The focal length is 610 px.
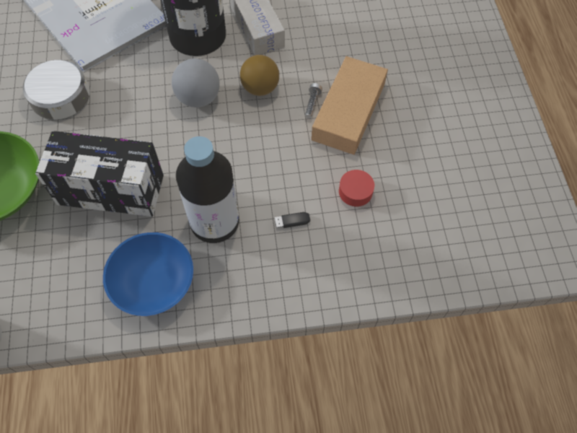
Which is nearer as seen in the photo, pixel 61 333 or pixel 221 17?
pixel 61 333

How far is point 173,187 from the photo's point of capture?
2.663ft

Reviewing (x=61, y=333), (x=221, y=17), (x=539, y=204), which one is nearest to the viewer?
(x=61, y=333)

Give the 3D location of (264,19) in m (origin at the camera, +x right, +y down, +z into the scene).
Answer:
(-0.036, -0.293, 0.904)

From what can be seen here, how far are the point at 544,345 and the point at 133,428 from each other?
39.87 inches

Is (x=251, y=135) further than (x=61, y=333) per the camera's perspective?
Yes

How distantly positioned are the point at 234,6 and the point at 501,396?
42.69 inches

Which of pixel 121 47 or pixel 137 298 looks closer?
pixel 137 298

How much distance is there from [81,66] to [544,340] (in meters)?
1.246

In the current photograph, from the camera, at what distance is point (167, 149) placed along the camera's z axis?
83.9 cm

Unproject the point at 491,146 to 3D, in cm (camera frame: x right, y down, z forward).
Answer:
(28.2, -9.7, 84.5)

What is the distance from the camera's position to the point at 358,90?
846 mm

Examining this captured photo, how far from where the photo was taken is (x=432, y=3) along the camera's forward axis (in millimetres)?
970

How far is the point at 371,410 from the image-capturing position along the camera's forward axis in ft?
4.702

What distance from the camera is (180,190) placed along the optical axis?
26.83 inches

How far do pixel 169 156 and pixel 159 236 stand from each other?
133 mm

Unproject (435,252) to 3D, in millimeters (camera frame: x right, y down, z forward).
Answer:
(186, 46, 770)

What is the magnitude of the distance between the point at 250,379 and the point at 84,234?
797 mm

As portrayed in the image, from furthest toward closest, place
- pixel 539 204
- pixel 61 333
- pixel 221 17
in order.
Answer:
pixel 221 17, pixel 539 204, pixel 61 333

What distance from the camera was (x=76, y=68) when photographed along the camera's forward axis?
0.859 m

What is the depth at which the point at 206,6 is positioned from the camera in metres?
0.840

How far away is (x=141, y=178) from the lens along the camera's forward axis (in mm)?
725

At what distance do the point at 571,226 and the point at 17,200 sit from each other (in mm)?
721
